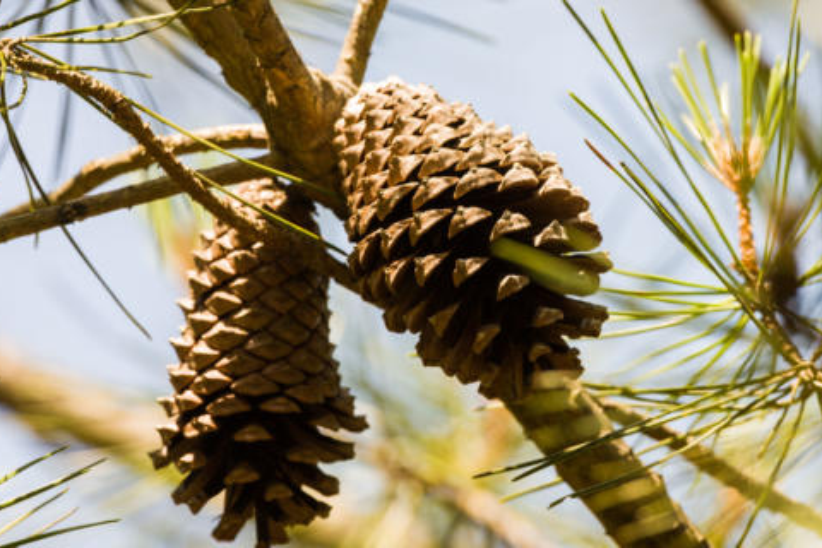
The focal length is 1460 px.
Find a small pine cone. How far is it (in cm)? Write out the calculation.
Position in the image: (468, 237)
Edges: (362, 89), (560, 367)
Size in the image = √((560 − 362)² + (367 − 89)²) = 341 px
Actual size ≈ 9.3 cm
Depth = focal length × actual size / size in the image = 1460 × 9.3 / 341 = 39.8 cm
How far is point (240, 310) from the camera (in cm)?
45.4
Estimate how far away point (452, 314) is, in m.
0.386
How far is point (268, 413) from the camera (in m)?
0.449
